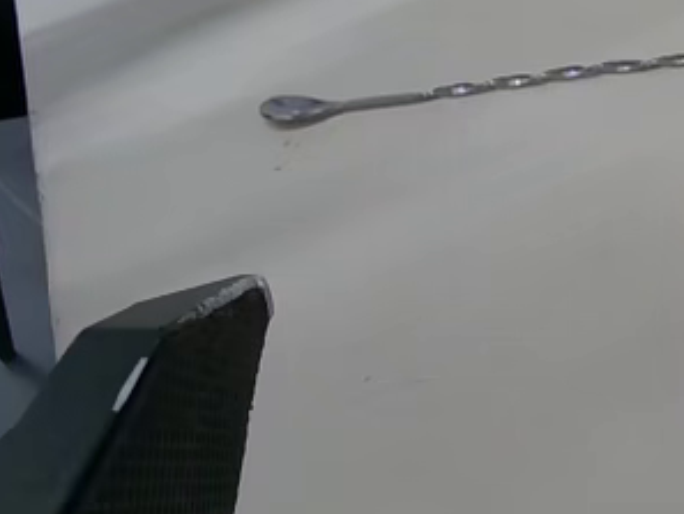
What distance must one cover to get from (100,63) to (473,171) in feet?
0.586

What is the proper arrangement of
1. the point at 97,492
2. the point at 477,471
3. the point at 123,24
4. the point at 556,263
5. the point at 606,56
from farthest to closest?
the point at 123,24, the point at 606,56, the point at 556,263, the point at 477,471, the point at 97,492

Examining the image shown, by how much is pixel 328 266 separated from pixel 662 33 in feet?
0.530

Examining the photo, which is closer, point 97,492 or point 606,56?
point 97,492

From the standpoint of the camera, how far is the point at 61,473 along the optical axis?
0.066 metres

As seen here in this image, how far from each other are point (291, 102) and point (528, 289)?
0.128 meters

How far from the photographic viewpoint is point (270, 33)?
0.386 metres

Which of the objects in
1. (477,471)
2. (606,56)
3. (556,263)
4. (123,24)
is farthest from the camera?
(123,24)

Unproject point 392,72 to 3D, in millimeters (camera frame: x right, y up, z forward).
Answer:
(20, 72, 350)

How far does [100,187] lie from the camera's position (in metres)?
0.337

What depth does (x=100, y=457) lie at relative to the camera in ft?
0.221

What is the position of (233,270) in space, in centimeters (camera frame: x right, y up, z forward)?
(-3.3, -0.4, 29.5)

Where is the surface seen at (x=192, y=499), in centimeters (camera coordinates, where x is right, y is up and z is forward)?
(-1.3, -2.1, 8.1)

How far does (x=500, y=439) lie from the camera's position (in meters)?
0.232

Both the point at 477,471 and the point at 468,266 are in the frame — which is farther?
the point at 468,266

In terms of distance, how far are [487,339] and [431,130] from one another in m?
0.097

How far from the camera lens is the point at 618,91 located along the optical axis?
31.6 cm

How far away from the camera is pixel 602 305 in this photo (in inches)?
10.03

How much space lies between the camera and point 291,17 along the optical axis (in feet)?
1.283

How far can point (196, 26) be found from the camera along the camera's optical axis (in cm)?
40.1

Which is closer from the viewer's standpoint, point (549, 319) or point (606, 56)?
point (549, 319)

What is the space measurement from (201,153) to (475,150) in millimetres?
101

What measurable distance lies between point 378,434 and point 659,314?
8.6 cm
